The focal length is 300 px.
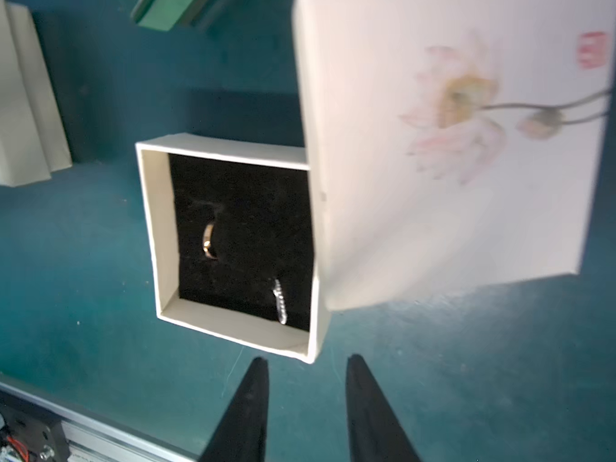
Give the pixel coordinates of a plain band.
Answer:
[207, 241]

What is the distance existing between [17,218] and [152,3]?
0.671 ft

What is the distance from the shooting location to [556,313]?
133 mm

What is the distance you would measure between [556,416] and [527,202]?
0.113m

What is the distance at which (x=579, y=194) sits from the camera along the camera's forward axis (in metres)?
0.097

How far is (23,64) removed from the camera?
154mm

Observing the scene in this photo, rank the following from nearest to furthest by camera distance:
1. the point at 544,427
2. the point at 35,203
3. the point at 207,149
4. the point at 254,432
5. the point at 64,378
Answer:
the point at 254,432 → the point at 207,149 → the point at 544,427 → the point at 35,203 → the point at 64,378

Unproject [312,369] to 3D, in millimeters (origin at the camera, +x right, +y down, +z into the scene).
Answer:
(2, 74, 182)

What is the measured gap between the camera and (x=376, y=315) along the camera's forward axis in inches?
6.22

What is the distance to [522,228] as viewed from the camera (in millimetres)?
97

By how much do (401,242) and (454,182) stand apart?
22 millimetres

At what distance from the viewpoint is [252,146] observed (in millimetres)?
139

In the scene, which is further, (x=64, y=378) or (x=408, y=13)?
(x=64, y=378)

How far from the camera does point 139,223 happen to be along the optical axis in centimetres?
18.4

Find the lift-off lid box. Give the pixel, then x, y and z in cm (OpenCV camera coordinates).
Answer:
(152, 230), at (-7.2, -0.1, 14.0)

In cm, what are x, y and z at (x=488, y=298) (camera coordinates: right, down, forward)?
(7.9, 2.7, 13.9)

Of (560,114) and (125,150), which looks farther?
(125,150)

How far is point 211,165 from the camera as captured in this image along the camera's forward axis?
13.8 centimetres

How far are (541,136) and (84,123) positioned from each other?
8.55 inches
